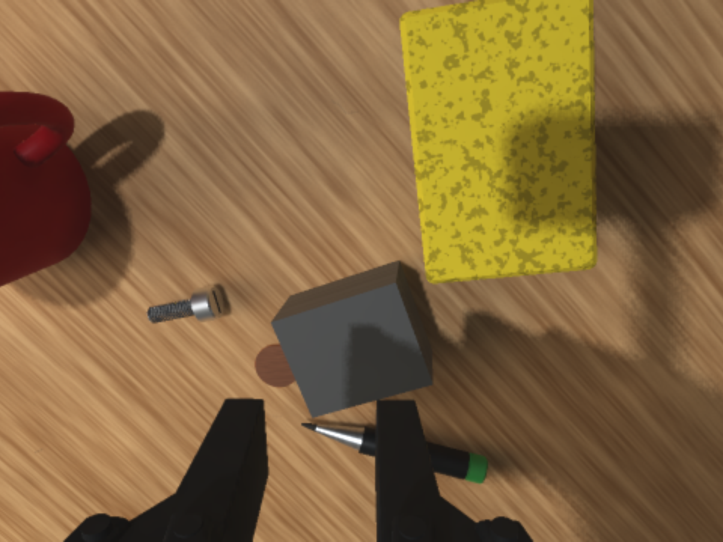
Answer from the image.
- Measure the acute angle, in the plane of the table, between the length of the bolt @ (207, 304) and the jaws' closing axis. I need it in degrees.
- About 14°
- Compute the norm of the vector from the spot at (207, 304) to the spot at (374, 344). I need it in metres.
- About 0.075 meters
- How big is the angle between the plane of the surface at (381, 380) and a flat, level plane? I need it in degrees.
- About 0°
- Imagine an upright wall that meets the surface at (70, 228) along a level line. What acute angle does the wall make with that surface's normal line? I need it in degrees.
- About 90°
